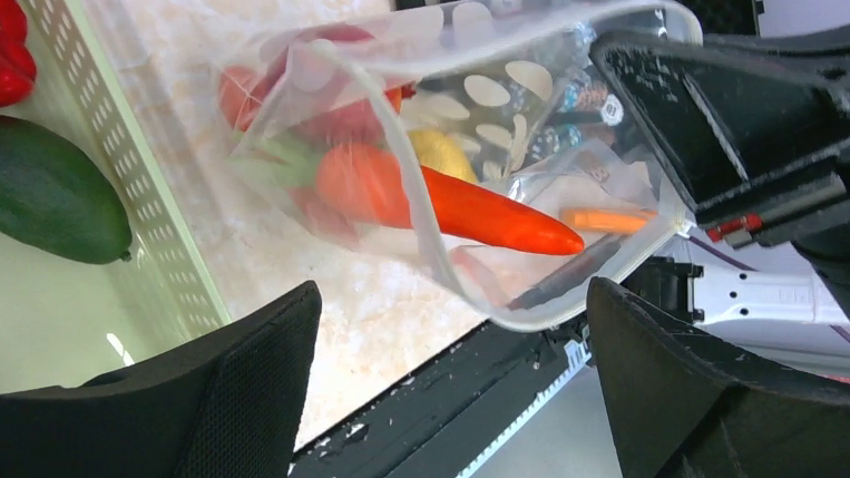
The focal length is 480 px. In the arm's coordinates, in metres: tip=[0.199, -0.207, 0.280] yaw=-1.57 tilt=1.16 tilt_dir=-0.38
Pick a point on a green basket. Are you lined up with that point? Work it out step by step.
Green basket: pixel (76, 319)
Going straight down, the gripper lands at: (221, 294)
Error right in the picture ≈ -0.084 m
Error up in the picture ≈ -0.016 m
Picture right, in the arm's axes = (cos(yaw), sin(yaw)) = (cos(-1.57), sin(-1.57)) = (0.001, -1.000)
Picture up, in the arm's axes = (-sin(yaw), cos(yaw)) = (1.000, 0.001)
Move = error right × picture right + error up × picture up = -0.084 × (0.001, -1.000) + (-0.016) × (1.000, 0.001) = (-0.016, 0.084) m
New position = tip + move = (0.199, -0.207) + (-0.016, 0.084) = (0.183, -0.123) m
Distance to move = √((-0.016)² + 0.084²) = 0.086 m
Lined up (within 0.02 m)? 0.086 ≥ 0.02, so no
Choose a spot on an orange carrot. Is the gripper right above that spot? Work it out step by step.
Orange carrot: pixel (509, 230)
Going straight down, the gripper lands at: (221, 294)
Error right in the picture ≈ 0.066 m
Error up in the picture ≈ 0.029 m
Picture right, in the arm's axes = (cos(yaw), sin(yaw)) = (cos(-1.57), sin(-1.57)) = (0.001, -1.000)
Picture up, in the arm's axes = (-sin(yaw), cos(yaw)) = (1.000, 0.001)
Move = error right × picture right + error up × picture up = 0.066 × (0.001, -1.000) + 0.029 × (1.000, 0.001) = (0.029, -0.066) m
New position = tip + move = (0.199, -0.207) + (0.029, -0.066) = (0.228, -0.273) m
Distance to move = √(0.029² + (-0.066)²) = 0.072 m
Lined up (within 0.02 m)? 0.072 ≥ 0.02, so no
